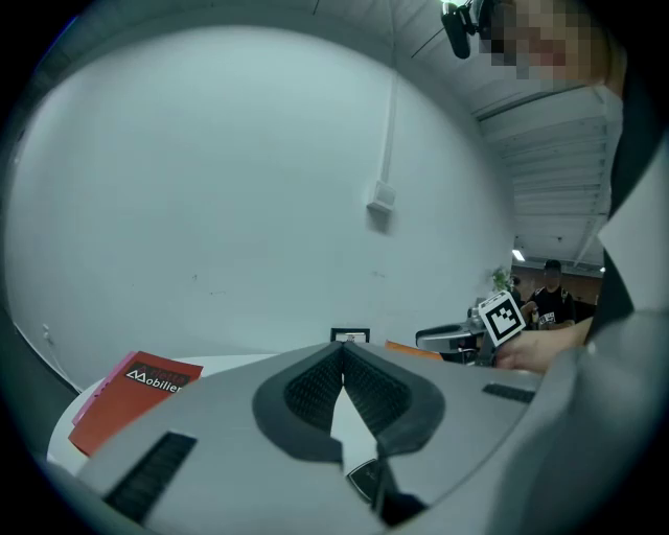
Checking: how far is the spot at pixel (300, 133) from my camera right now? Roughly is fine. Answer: 16 in
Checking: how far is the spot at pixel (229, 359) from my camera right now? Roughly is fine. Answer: 15 in
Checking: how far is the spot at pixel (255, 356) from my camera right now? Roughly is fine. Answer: 17 in
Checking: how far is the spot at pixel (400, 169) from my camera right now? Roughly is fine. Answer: 22 in
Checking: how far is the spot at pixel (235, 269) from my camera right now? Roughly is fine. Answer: 16 in
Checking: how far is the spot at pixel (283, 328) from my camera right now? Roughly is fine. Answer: 18 in
